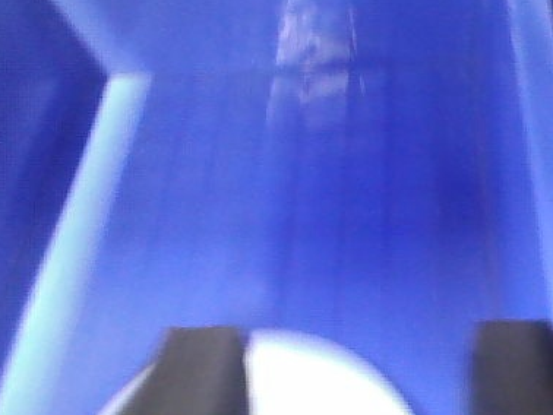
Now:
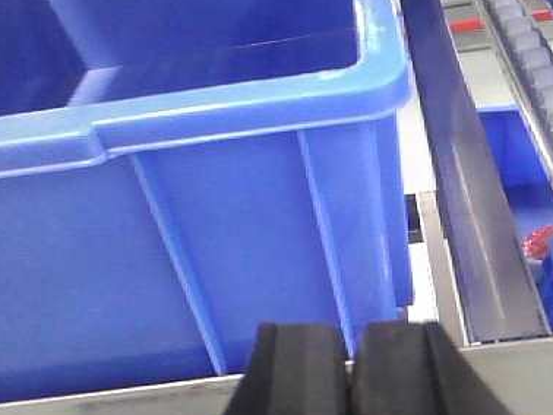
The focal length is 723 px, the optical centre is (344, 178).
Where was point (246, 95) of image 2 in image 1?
out of view
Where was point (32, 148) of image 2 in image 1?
out of view
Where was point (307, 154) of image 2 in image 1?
out of view
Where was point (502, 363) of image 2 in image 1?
out of view
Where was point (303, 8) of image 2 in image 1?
[394, 34]
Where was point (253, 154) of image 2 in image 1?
out of view
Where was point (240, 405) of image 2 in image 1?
on the gripper
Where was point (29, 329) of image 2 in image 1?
out of view
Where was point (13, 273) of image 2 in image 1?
out of view
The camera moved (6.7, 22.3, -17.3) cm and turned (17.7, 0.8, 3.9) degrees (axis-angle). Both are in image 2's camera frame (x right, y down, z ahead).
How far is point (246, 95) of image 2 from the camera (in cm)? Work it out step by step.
In image 1: out of view, so can't triangulate
Estimated depth ≈ 26.4 cm
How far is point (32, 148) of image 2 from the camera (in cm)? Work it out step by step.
In image 1: out of view, so can't triangulate
Estimated depth ≈ 26.6 cm
